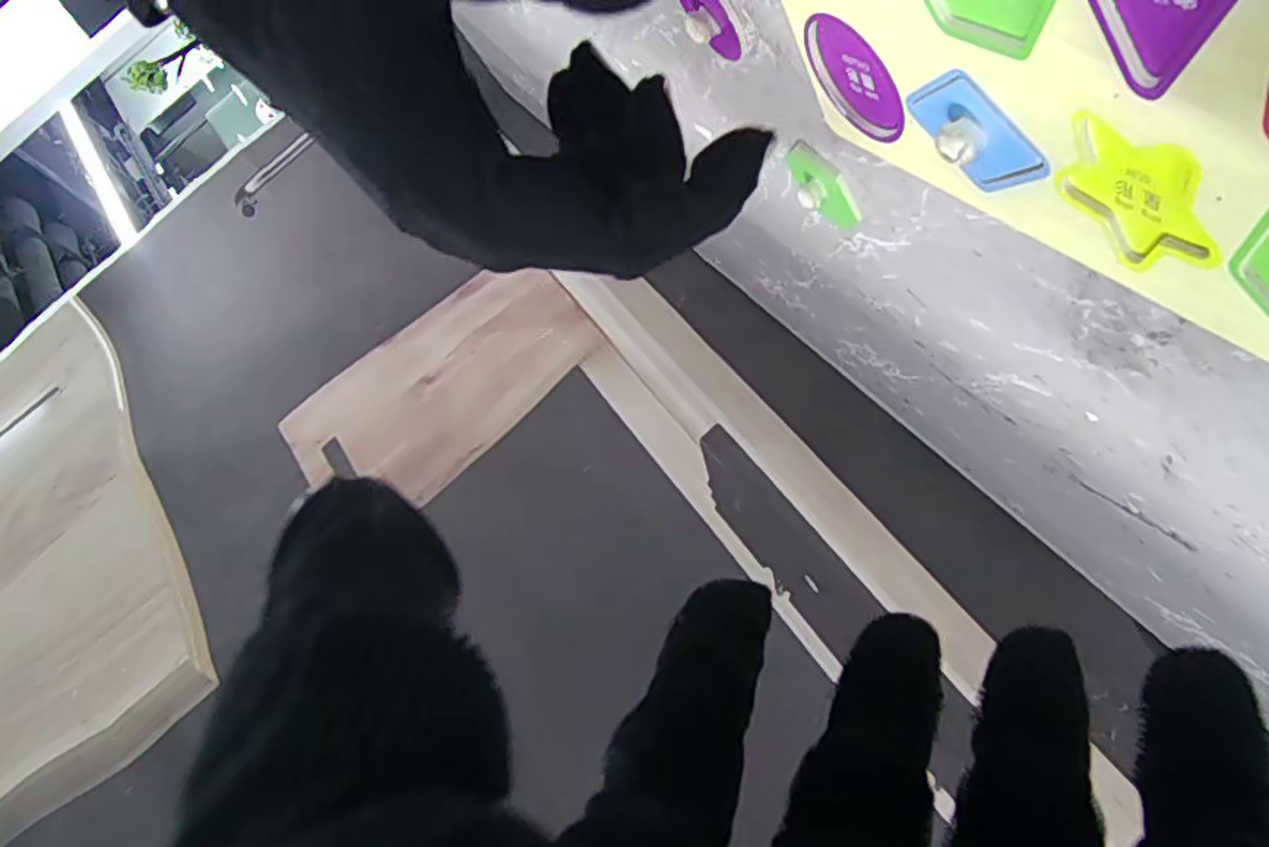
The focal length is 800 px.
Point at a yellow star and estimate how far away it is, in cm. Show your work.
Pixel: (1132, 185)
Opposite edges: (1061, 171), (1202, 225)
Span in the image = √((1202 - 1061)² + (225 - 171)²) = 151 px
True span ≈ 4.1 cm
Distance = focal length · true span / span in the image = 800 · 4.1 / 151 = 21.7 cm
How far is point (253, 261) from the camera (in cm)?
93.8
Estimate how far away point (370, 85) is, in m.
0.218
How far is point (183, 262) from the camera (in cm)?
98.2
